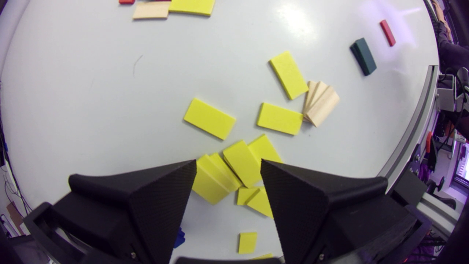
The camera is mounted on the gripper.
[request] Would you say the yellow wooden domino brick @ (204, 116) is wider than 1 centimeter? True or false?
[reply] True.
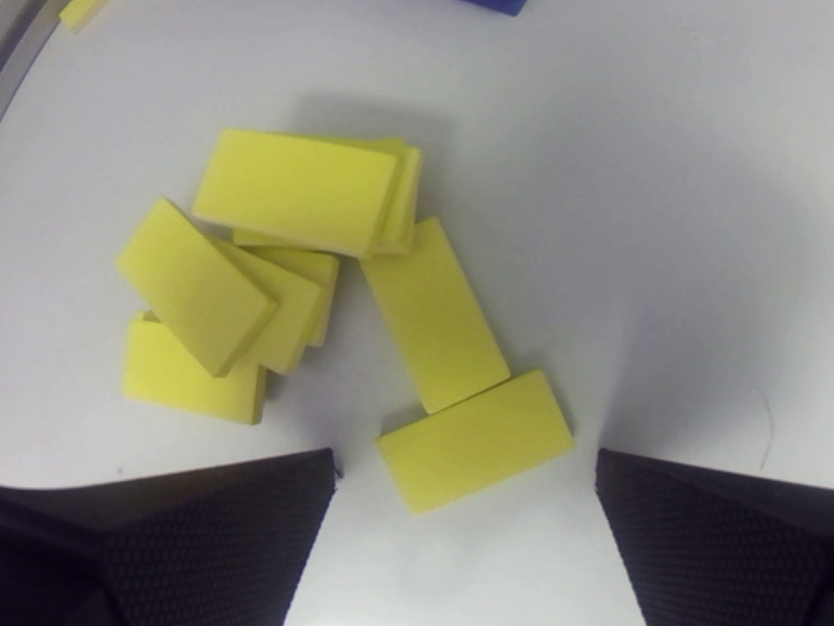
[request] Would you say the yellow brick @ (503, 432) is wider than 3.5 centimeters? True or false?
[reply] False.
